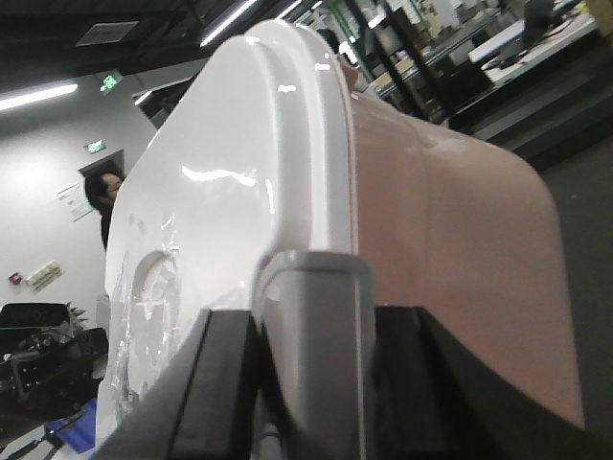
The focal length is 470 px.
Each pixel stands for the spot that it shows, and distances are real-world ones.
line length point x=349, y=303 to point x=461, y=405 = 2.8 centimetres
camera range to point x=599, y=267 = 56.1 centimetres
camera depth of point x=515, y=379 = 20.0 centimetres
